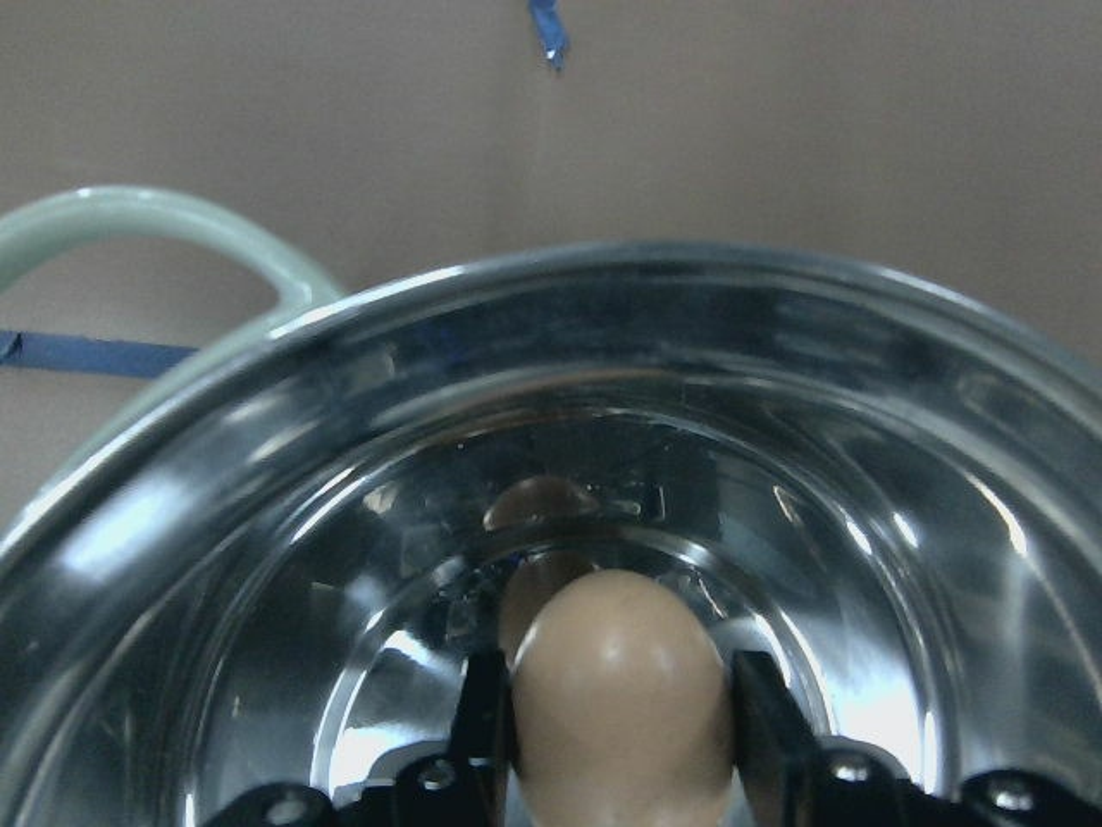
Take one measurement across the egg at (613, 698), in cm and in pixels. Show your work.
True size ~ 3.9 cm
Opposite edges: (513, 698), (729, 698)
Apparent size = 729 - 513 = 216 px
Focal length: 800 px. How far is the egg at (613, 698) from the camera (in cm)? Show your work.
Distance from the camera = focal length * true size / apparent size = 800 * 3.9 / 216 = 14.4 cm
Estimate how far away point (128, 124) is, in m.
0.224
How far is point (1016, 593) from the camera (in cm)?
15.9
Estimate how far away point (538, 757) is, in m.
0.140
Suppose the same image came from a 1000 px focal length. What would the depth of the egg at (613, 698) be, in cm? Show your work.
Distance from the camera = focal length * true size / apparent size = 1000 * 3.9 / 216 = 18.1 cm
